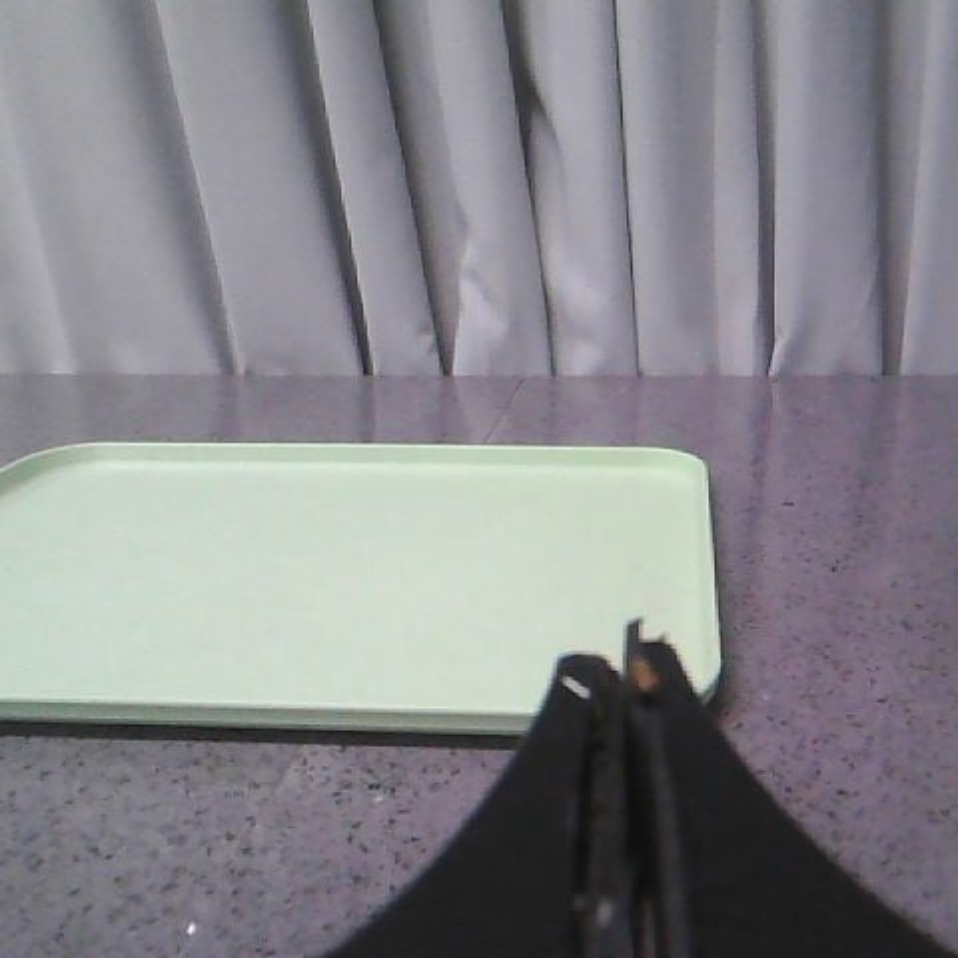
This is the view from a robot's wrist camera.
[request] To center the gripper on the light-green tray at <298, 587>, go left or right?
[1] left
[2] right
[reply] 1
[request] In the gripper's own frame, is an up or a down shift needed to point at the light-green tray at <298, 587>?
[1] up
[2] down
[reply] 2
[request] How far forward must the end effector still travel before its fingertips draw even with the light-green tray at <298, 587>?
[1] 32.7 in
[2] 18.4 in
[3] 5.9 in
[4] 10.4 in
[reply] 4
